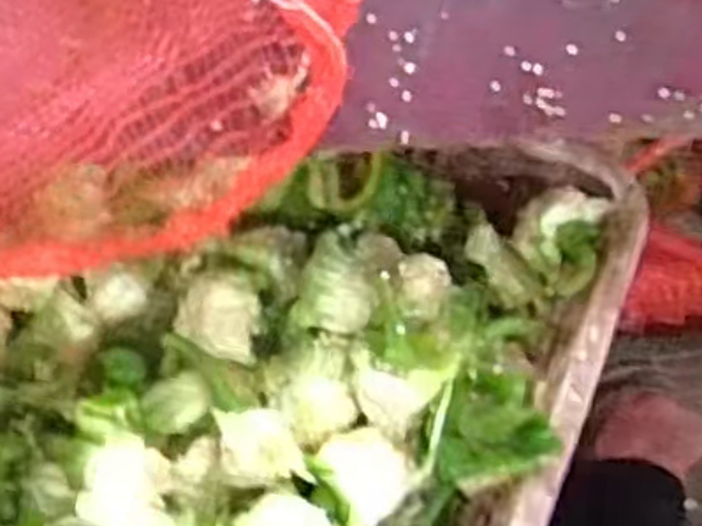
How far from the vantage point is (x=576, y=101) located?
1.817 feet

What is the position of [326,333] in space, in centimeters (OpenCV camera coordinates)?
(-1.6, 3.8, 57.0)

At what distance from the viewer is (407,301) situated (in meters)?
0.579

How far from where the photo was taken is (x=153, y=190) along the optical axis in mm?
580

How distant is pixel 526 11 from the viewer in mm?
574

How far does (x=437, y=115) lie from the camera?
536mm

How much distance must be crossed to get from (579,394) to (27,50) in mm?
336

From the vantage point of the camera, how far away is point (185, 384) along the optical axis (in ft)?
1.841

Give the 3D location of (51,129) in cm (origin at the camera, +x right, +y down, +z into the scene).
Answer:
(-14.6, -6.5, 48.9)

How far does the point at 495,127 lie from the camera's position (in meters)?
0.543

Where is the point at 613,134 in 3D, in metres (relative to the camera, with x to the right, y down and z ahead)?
(0.126, -0.065, 0.555)

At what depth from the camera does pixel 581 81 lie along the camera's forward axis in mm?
559

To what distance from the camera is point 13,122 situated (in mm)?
486
